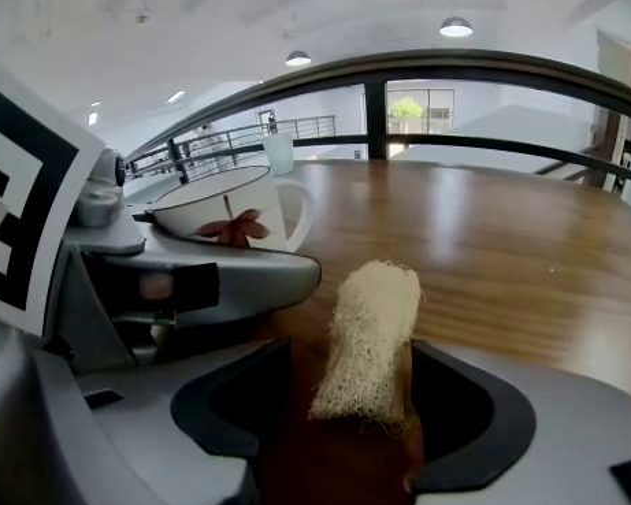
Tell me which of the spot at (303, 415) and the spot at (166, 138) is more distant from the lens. The spot at (166, 138)
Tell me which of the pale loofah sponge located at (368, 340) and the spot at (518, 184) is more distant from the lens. The spot at (518, 184)
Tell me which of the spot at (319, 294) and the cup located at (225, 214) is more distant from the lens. The spot at (319, 294)
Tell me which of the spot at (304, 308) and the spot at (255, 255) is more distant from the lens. The spot at (304, 308)
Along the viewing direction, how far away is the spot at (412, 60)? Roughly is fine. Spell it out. Fourteen inches
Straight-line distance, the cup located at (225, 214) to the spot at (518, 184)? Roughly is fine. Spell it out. Nineteen inches
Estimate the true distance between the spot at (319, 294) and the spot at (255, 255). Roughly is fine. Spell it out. Three inches
